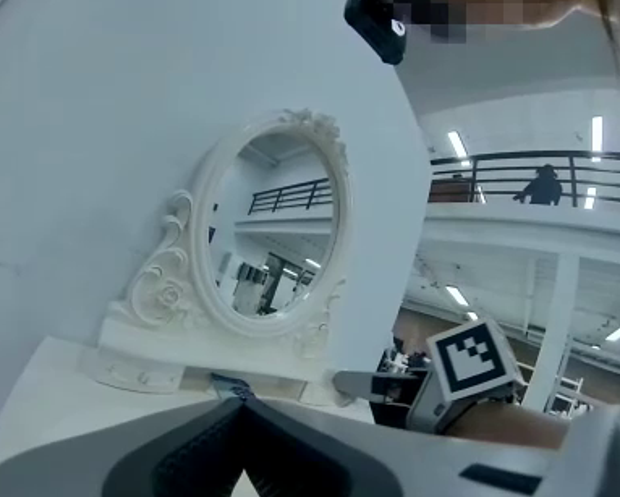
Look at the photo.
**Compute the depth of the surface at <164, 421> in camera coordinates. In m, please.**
It's about 0.065 meters away.

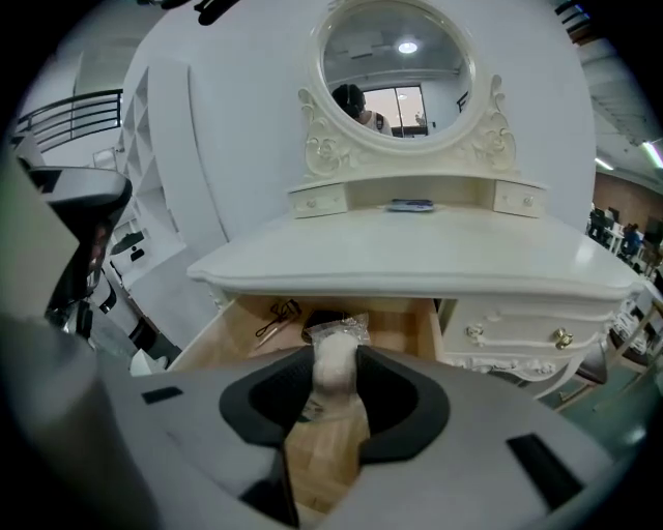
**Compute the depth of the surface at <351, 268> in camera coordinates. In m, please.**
It's about 0.162 meters away.

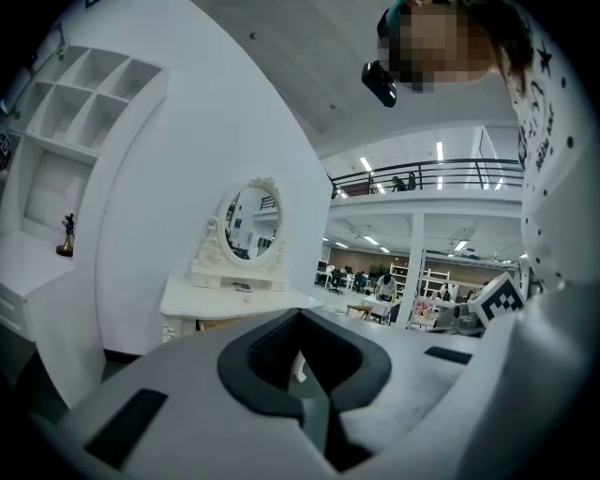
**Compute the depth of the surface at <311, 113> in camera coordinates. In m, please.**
It's about 3.762 meters away.

